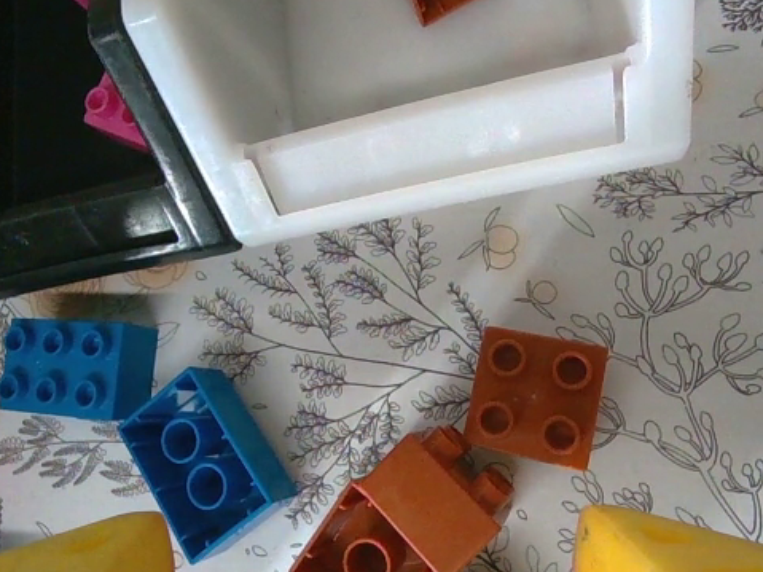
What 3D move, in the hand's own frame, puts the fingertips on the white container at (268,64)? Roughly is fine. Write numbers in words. left by thirty-one millimetres, up by fifty-seven millimetres and forward by one hundred thirty-nine millimetres
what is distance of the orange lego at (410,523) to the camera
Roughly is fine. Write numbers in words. one hundred fifty-one millimetres
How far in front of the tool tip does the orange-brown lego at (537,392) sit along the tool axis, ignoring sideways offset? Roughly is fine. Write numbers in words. sixty-four millimetres
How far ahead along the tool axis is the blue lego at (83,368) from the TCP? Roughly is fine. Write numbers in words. one hundred five millimetres
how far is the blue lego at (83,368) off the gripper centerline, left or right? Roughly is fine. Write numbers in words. left by ninety-three millimetres
